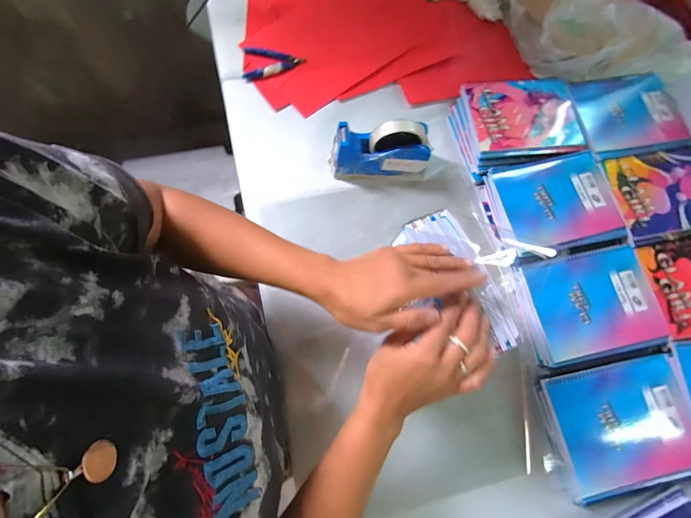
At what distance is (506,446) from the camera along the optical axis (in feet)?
1.497

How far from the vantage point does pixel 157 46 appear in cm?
88.4

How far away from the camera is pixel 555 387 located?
46.0 cm

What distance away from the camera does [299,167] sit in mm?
580

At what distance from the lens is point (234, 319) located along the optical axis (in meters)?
0.294

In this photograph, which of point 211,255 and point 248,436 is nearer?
point 248,436

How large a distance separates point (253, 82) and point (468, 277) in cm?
55.6

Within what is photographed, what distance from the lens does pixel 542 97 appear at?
601 millimetres

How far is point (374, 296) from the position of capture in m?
0.285

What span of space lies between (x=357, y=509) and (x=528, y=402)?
335 millimetres

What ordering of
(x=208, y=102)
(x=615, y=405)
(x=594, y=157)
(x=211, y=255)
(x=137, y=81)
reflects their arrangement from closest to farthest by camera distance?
(x=211, y=255) → (x=615, y=405) → (x=594, y=157) → (x=137, y=81) → (x=208, y=102)

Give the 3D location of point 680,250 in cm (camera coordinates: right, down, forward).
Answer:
(55.8, -1.4, 53.3)

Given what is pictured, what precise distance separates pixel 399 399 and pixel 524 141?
0.519 meters

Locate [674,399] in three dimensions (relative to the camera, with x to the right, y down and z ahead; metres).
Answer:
(0.478, 0.204, 0.466)

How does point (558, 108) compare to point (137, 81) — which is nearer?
point (558, 108)

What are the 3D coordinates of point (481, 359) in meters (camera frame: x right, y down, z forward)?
(0.121, 0.089, 0.285)

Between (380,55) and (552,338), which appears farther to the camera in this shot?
(380,55)

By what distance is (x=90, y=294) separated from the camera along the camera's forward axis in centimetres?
17.9

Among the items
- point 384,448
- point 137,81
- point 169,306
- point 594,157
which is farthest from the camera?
point 137,81

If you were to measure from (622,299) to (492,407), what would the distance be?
10.55 inches

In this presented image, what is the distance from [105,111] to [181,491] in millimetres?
1241

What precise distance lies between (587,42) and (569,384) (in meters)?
0.602

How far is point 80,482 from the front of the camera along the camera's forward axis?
140 mm
